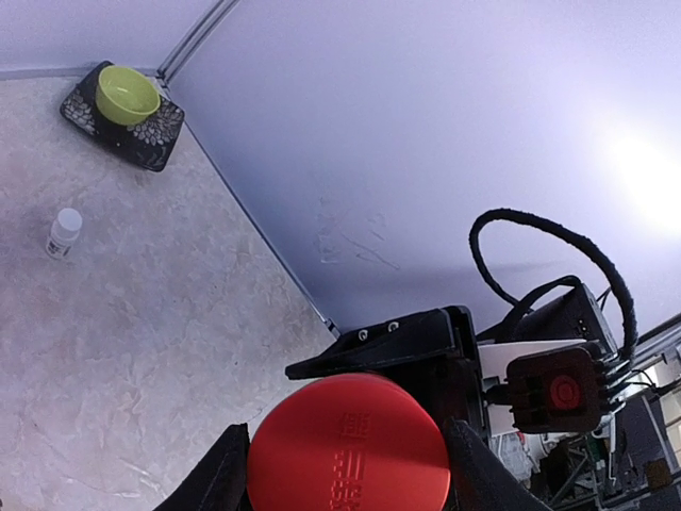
more distant of point (128,475) / point (306,178): point (306,178)
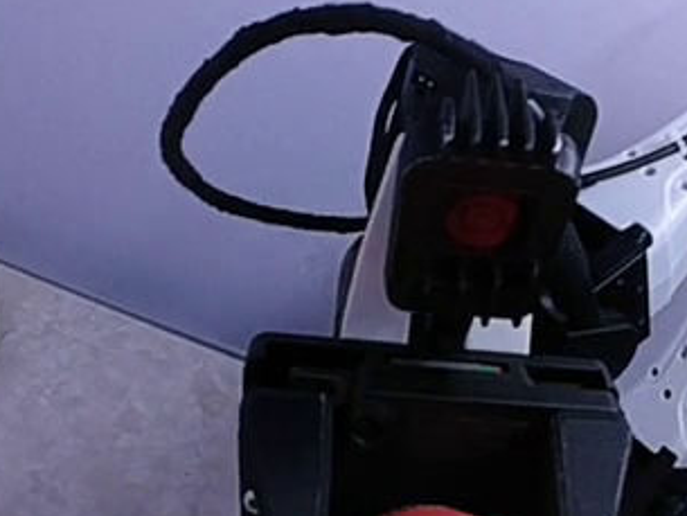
more distant of point (172,514) / point (397,296): point (172,514)
